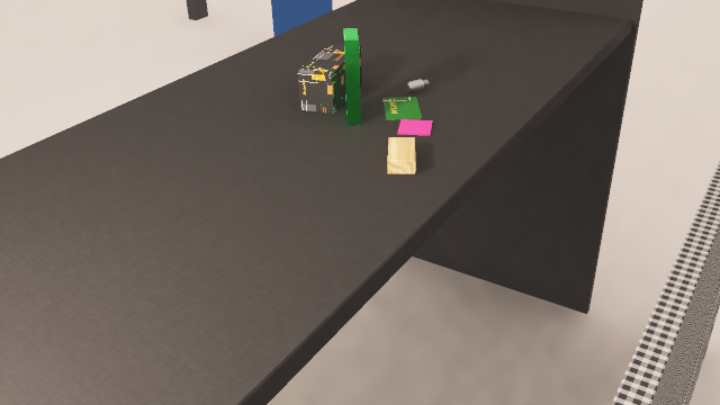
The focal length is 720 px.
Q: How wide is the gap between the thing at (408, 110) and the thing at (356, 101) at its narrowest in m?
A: approx. 0.038 m
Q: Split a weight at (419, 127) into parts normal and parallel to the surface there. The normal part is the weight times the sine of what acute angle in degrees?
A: approx. 89 deg
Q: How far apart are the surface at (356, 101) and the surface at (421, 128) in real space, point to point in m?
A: approx. 0.103 m
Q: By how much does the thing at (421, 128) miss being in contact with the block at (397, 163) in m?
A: approx. 0.049 m
